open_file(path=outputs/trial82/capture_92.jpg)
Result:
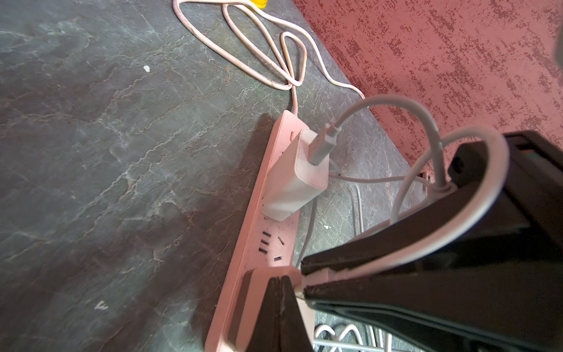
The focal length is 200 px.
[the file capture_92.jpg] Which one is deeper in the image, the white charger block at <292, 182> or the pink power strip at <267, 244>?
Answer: Measured from the camera, the farther of the pink power strip at <267, 244> and the white charger block at <292, 182> is the pink power strip.
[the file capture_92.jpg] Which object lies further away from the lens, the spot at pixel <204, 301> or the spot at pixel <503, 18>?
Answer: Comparing the spot at pixel <204, 301> with the spot at pixel <503, 18>, the object at greater depth is the spot at pixel <503, 18>.
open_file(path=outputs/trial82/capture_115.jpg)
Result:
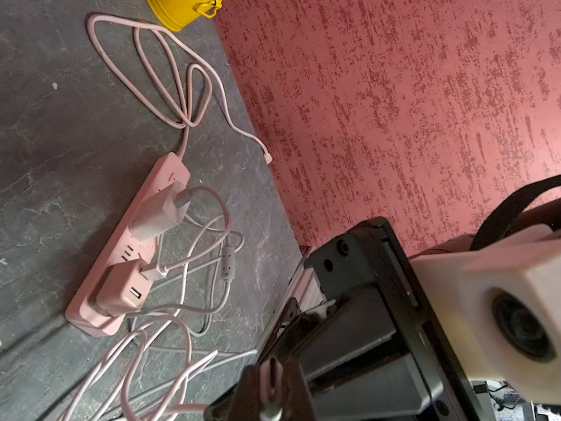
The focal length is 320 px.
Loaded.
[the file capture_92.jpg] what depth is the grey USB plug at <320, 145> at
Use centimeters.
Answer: By my estimate, the grey USB plug at <320, 145> is 12.1 cm from the camera.
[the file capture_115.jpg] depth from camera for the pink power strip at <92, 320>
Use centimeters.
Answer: The distance between the lens and the pink power strip at <92, 320> is 28.7 cm.
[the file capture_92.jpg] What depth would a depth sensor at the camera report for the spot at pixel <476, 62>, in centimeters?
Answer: Measured from the camera, the spot at pixel <476, 62> is 43.1 cm away.
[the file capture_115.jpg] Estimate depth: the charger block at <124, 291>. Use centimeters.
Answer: In camera coordinates, the charger block at <124, 291> has a depth of 27.2 cm.
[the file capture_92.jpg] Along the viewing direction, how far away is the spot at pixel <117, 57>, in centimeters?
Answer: The spot at pixel <117, 57> lies at roughly 17.5 cm from the camera.
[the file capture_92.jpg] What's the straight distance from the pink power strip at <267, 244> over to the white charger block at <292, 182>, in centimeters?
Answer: The white charger block at <292, 182> lies at a distance from the pink power strip at <267, 244> of about 5.8 cm.
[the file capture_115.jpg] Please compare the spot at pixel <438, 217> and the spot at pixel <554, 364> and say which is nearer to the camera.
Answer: Of the two, the spot at pixel <438, 217> and the spot at pixel <554, 364>, the one nearest the camera is the spot at pixel <554, 364>.
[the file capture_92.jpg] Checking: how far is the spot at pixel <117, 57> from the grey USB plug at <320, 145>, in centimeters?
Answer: The distance from the spot at pixel <117, 57> to the grey USB plug at <320, 145> is 19.5 cm.
